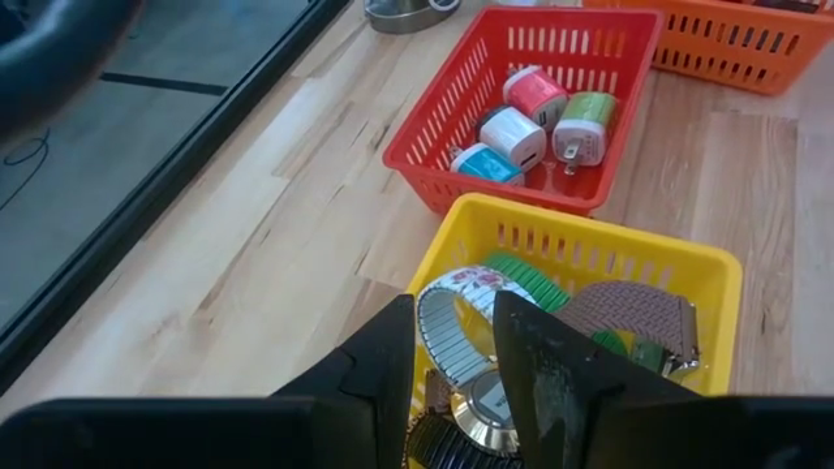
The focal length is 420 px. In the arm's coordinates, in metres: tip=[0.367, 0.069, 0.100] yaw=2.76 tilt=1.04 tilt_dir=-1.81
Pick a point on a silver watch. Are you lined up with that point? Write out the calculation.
Silver watch: pixel (485, 407)
Going straight down, the gripper lands at: (488, 397)
Offset right in the picture ≈ -0.002 m
Offset up in the picture ≈ -0.004 m
Picture right, in the arm's axes = (cos(yaw), sin(yaw)) = (cos(2.76), sin(2.76)) = (-0.928, 0.372)
Picture up, in the arm's axes = (-sin(yaw), cos(yaw)) = (-0.372, -0.928)
Move = offset right × picture right + offset up × picture up = -0.002 × (-0.928, 0.372) + (-0.004) × (-0.372, -0.928) = (0.003, 0.003) m
Goal = tip + move = (0.367, 0.069) + (0.003, 0.003) = (0.370, 0.072) m
Distance to move = √(0.003² + 0.003²) = 0.004 m
Lined up (within 0.02 m)? 0.004 < 0.02, so yes
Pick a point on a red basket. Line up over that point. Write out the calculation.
Red basket: pixel (443, 111)
Going straight down, the gripper lands at: (488, 397)
Offset right in the picture ≈ -0.009 m
Offset up in the picture ≈ 0.173 m
Picture right, in the arm's axes = (cos(yaw), sin(yaw)) = (cos(2.76), sin(2.76)) = (-0.928, 0.372)
Picture up, in the arm's axes = (-sin(yaw), cos(yaw)) = (-0.372, -0.928)
Move = offset right × picture right + offset up × picture up = -0.009 × (-0.928, 0.372) + 0.173 × (-0.372, -0.928) = (-0.056, -0.164) m
Goal = tip + move = (0.367, 0.069) + (-0.056, -0.164) = (0.311, -0.095) m
Distance to move = √((-0.056)² + (-0.164)²) = 0.173 m
Lined up already (within 0.02 m)? 0.173 ≥ 0.02, so no
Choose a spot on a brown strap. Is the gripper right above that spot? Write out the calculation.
Brown strap: pixel (639, 319)
Going straight down, the gripper lands at: (488, 397)
Offset right in the picture ≈ 0.055 m
Offset up in the picture ≈ 0.013 m
Picture right, in the arm's axes = (cos(yaw), sin(yaw)) = (cos(2.76), sin(2.76)) = (-0.928, 0.372)
Picture up, in the arm's axes = (-sin(yaw), cos(yaw)) = (-0.372, -0.928)
Move = offset right × picture right + offset up × picture up = 0.055 × (-0.928, 0.372) + 0.013 × (-0.372, -0.928) = (-0.056, 0.008) m
Goal = tip + move = (0.367, 0.069) + (-0.056, 0.008) = (0.311, 0.077) m
Distance to move = √((-0.056)² + 0.008²) = 0.057 m
Lined up (within 0.02 m)? 0.057 ≥ 0.02, so no
